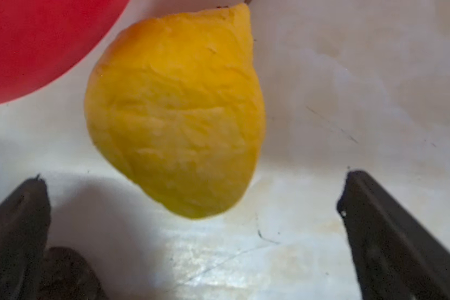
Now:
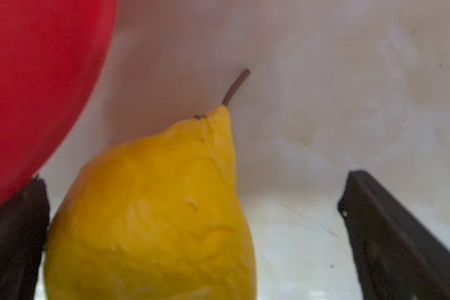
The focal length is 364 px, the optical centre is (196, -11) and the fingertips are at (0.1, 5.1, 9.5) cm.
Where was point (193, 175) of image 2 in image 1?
[214, 33]
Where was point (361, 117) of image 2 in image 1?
[388, 38]
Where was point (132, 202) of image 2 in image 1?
[161, 41]
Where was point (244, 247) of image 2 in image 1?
[254, 93]
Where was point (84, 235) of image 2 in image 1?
[120, 62]
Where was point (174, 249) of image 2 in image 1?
[194, 74]
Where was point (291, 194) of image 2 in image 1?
[316, 99]
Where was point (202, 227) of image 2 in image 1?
[219, 65]
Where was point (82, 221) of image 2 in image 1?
[119, 54]
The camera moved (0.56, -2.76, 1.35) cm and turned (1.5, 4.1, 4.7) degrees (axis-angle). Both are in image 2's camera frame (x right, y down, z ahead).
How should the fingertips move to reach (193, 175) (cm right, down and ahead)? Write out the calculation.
Match in image 1: (214, 33)
Lens distortion: small
Without the rotation = (214, 33) rotated by (-1.5, -4.1, -4.7) degrees = (192, 42)
Disparity in y = 42 - 175 = -133 px
Pixels from centre = 42 - (-11) = 53 px
Depth = (focal length * move down - pixels from centre * move ahead) / disparity = (364 * (-2.76) - 53 * 1.35) / (-133) = (-1004.64 - 71.55) / (-133) = -1076.19 / (-133) = 8.1 cm
Right of the camera: about -0.1 cm
Down from the camera: about 3.8 cm
From the fingertips = (right, down, depth) - fingertips = (-0.1, 3.8, 8.1) - (0.1, 5.1, 9.5) = (-0.2, -1.3, -1.4) cm
If I closed now, would that point be between the fingertips? maybe
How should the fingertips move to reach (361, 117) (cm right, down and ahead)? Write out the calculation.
Match in image 1: (388, 38)
Lens distortion: small
Without the rotation = (388, 38) rotated by (-1.5, -4.1, -4.7) degrees = (360, 31)
Disparity in y = 31 - 117 = -86 px
Pixels from centre = 31 - (-11) = 42 px
Depth = (focal length * move down - pixels from centre * move ahead) / disparity = (364 * (-2.76) - 42 * 1.35) / (-86) = (-1004.64 - 56.7) / (-86) = -1061.34 / (-86) = 12.3 cm
Right of the camera: about 5.6 cm
Down from the camera: about 4.0 cm
From the fingertips = (right, down, depth) - fingertips = (5.6, 4.0, 12.3) - (0.1, 5.1, 9.5) = (5.5, -1.1, 2.8) cm
If I closed now, would that point be between the fingertips? no
